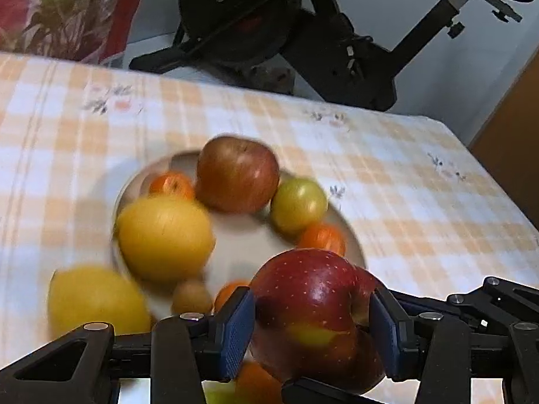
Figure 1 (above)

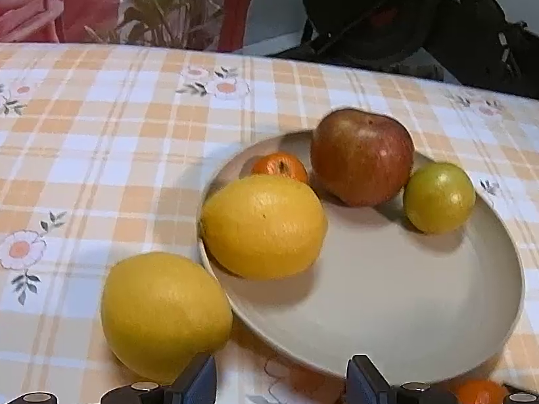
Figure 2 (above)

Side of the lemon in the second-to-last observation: left.
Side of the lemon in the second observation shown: left.
